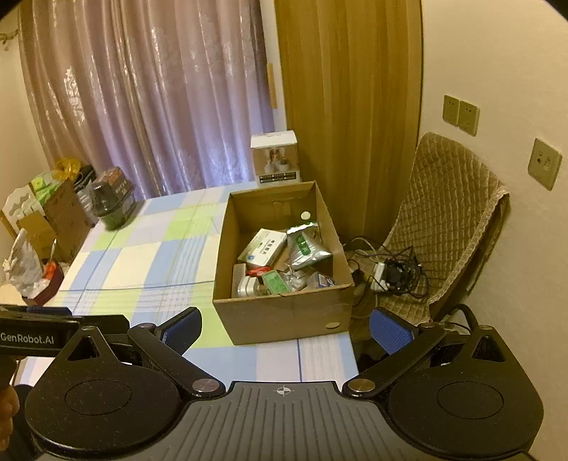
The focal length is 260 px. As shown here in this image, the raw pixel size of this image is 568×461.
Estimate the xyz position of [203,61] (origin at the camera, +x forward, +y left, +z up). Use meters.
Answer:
(1.260, 0.469, 1.096)

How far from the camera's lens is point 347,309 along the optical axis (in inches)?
15.95

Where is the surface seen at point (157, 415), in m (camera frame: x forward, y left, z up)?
(0.043, 0.026, -0.036)

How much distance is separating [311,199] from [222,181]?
1311 mm

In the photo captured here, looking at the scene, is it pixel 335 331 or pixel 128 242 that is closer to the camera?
pixel 335 331

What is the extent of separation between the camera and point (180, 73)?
1.301 m

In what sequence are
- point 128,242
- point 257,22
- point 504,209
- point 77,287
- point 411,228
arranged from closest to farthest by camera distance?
point 504,209, point 77,287, point 128,242, point 411,228, point 257,22

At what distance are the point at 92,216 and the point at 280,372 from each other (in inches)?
69.59

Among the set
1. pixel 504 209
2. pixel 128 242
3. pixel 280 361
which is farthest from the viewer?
pixel 128 242

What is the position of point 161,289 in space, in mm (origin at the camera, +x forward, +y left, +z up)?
(575, 284, -103)

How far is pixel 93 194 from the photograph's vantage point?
27.32 inches

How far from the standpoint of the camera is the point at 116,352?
74 mm

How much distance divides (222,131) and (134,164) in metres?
0.635

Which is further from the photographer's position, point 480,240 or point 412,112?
point 412,112

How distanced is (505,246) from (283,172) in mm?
659

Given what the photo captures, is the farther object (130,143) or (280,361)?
(130,143)

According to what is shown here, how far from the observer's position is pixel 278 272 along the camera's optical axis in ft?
1.821

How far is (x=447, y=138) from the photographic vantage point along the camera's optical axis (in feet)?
2.168

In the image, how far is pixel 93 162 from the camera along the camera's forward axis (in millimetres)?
1493

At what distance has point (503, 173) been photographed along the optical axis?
1.563 ft

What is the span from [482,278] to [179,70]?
1.816m

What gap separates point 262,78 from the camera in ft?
4.448

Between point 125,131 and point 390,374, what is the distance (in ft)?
6.060
